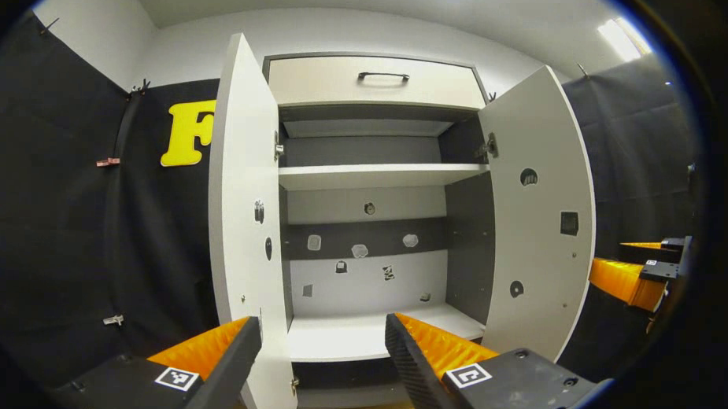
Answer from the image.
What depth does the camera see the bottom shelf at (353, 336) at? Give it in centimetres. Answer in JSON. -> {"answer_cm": 14.0}
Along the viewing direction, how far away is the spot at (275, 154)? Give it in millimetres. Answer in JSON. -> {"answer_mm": 116}
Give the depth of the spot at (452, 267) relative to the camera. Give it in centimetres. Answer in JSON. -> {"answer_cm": 17.7}
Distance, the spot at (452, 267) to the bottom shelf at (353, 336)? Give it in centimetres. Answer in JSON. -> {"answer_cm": 9.0}
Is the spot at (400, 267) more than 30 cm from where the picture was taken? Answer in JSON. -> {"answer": false}
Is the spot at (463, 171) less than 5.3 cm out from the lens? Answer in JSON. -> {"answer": false}
